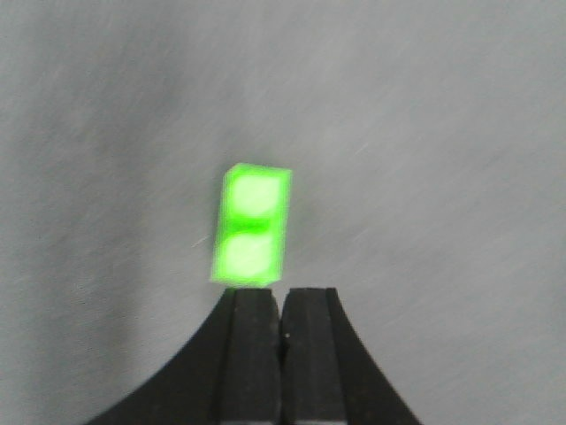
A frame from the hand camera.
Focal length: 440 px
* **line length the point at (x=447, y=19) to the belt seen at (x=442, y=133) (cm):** 7
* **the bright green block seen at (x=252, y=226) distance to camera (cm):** 25
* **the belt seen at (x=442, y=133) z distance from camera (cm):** 27
